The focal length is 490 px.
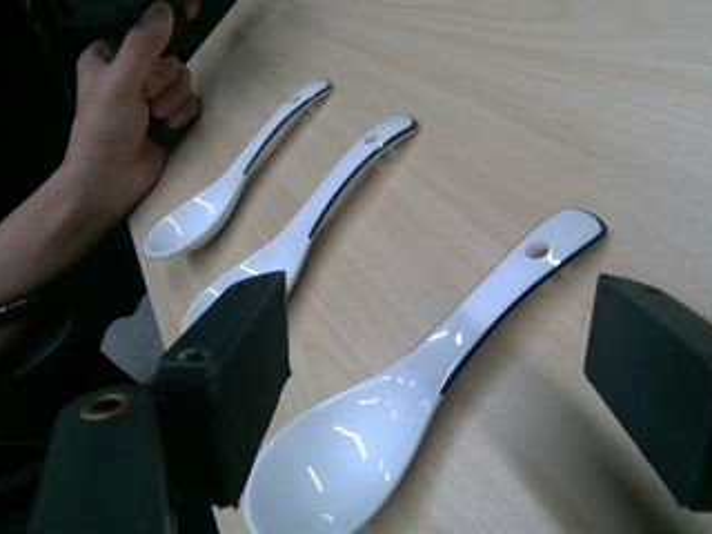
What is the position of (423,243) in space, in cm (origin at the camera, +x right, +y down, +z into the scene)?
(2.6, -0.9, 17.9)

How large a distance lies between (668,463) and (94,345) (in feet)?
1.304

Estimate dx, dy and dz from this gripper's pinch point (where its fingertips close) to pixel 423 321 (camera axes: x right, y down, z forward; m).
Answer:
(0.006, 0.012, 0.053)

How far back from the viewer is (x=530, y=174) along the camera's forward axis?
0.163 m

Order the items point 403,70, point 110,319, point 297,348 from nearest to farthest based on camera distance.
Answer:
point 297,348
point 403,70
point 110,319

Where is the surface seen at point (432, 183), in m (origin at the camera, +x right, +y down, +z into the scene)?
(0.031, -0.033, 0.190)

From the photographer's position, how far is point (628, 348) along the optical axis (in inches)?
3.21

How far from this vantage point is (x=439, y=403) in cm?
14.7

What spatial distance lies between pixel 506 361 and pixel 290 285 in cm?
10.0

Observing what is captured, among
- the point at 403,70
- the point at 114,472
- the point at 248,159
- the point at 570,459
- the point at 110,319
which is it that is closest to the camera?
the point at 114,472

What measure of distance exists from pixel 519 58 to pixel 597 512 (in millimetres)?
163

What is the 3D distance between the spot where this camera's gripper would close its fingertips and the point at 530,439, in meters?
0.052

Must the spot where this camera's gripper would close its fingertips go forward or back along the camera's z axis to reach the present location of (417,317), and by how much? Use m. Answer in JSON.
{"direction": "forward", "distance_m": 0.055}

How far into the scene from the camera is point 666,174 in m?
0.133

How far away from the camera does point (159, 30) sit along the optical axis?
303 millimetres

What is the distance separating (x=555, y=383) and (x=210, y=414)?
0.313 ft

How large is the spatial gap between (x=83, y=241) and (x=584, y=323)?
0.340m

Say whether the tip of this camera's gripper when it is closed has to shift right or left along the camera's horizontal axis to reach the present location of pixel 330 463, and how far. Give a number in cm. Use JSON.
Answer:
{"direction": "left", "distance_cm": 2.4}

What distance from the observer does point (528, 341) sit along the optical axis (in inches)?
5.43

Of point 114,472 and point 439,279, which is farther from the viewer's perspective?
point 439,279

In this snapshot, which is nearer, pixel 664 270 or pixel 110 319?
pixel 664 270

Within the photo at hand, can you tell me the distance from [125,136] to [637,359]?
1.103ft

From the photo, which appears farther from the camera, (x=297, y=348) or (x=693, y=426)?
(x=297, y=348)

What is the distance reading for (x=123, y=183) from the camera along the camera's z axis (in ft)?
1.142

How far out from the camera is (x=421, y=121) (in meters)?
0.210

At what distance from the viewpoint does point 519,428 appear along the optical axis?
129mm

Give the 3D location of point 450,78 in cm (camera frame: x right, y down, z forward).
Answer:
(4.2, -8.3, 21.1)
